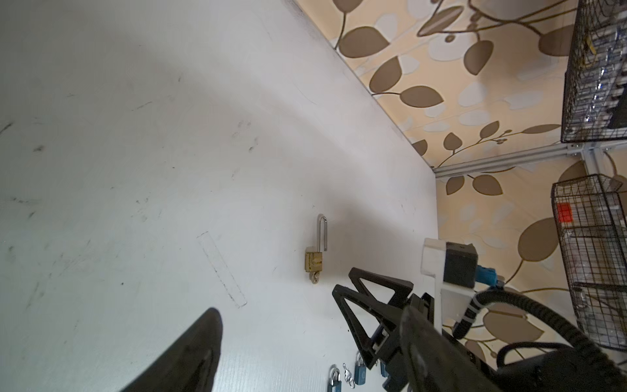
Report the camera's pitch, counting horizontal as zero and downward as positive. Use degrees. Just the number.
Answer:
43
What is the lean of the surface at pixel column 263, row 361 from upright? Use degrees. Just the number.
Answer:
90
